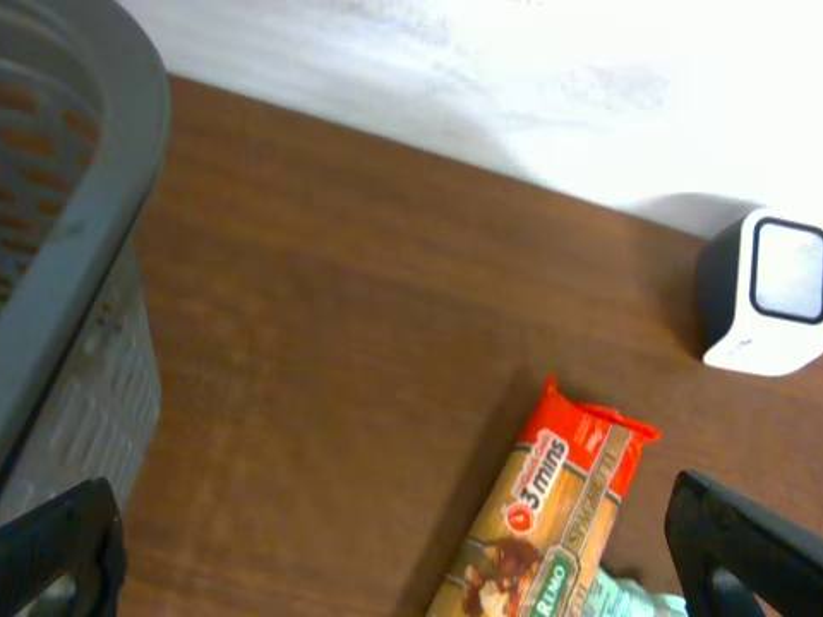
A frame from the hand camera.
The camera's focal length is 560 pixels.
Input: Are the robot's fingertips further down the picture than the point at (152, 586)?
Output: No.
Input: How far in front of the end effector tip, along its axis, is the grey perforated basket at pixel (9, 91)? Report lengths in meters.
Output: Close to 0.164 m.
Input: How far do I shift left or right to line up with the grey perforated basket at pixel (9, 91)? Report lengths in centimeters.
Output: About 15.5 cm left.
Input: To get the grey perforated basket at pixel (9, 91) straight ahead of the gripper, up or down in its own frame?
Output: It's up.
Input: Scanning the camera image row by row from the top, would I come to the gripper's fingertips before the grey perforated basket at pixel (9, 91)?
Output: No.
